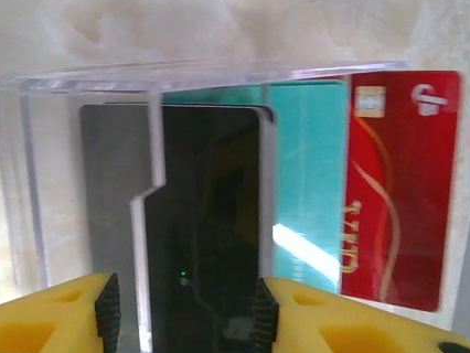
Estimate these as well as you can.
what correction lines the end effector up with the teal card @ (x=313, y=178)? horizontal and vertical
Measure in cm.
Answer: right by 3.9 / up by 0.2
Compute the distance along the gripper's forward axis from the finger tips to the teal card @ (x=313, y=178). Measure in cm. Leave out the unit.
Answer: 4.6
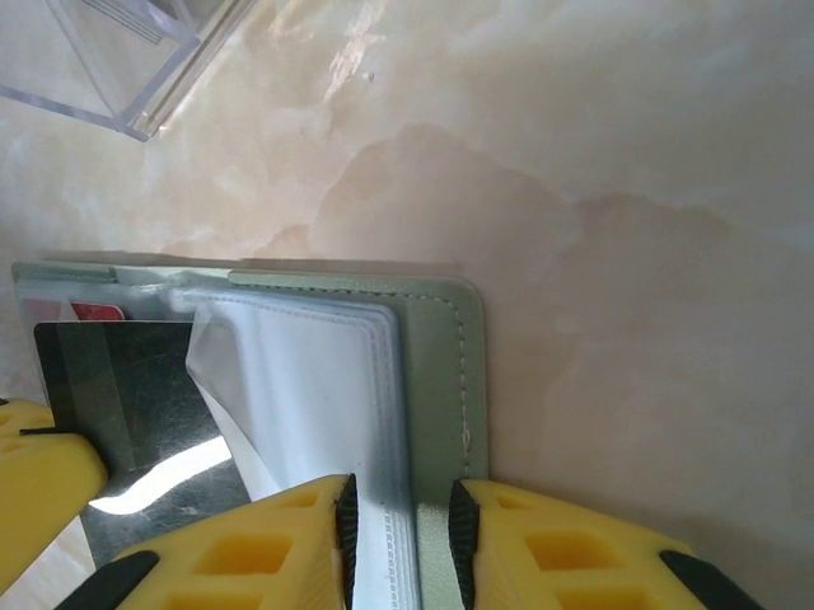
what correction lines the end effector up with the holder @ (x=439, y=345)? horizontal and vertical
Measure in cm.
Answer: right by 0.5 / up by 2.9
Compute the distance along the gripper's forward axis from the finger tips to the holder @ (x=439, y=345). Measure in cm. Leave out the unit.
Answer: 0.7
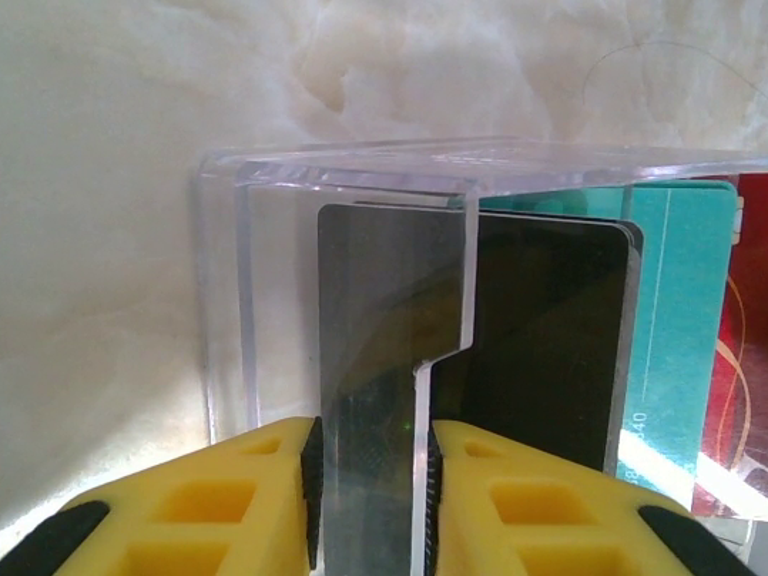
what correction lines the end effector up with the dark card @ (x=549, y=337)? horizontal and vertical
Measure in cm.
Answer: right by 2.9 / up by 1.7
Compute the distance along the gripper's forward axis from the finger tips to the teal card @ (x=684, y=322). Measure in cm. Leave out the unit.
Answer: 2.2
